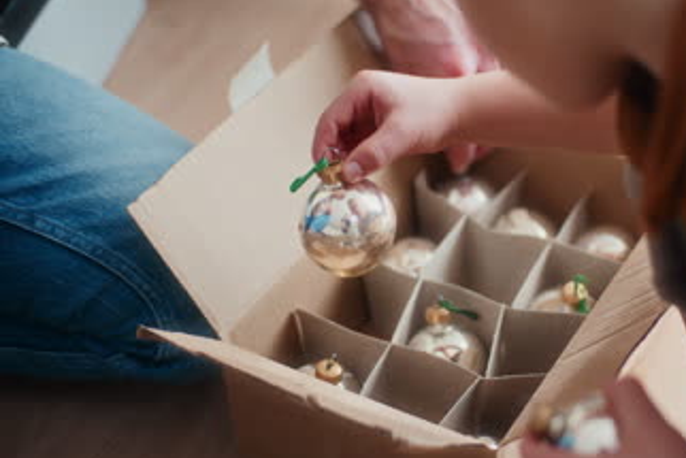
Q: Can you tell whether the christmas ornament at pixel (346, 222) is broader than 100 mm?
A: No.
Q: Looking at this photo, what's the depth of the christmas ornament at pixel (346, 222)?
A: 964 mm.
